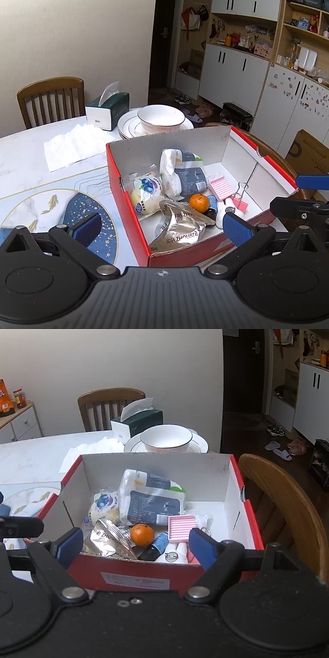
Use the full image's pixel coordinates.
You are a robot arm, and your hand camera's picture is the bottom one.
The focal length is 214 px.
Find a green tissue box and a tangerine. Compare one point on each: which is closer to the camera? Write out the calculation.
Green tissue box: pixel (137, 422), depth: about 59.5 cm
Tangerine: pixel (142, 534), depth: about 30.7 cm
Depths: 30.7 < 59.5
Closer: tangerine
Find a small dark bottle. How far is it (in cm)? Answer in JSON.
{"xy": [155, 545], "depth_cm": 30.9}
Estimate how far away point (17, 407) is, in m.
1.277
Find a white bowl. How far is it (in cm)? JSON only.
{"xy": [165, 439], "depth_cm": 49.5}
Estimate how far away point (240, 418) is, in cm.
257.5
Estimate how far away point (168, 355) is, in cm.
111.0
